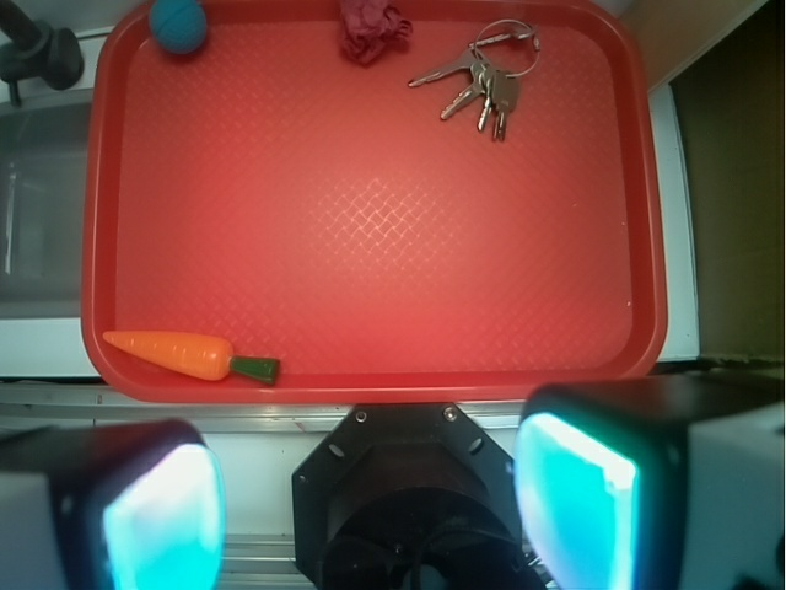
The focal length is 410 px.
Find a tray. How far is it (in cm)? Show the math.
Location: (369, 221)
Opposite edges: (86, 201), (657, 201)
Size in the image = 657 − 86 = 571 px
Actual size ≈ 41.9 cm
Depth = focal length × actual size / size in the image = 410 × 41.9 / 571 = 30.1 cm
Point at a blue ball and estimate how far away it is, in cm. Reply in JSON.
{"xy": [179, 25], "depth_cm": 28.3}
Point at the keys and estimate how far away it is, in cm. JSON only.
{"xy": [482, 81], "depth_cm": 30.1}
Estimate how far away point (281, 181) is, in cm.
30.0
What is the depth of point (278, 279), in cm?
29.5
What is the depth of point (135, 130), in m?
0.30
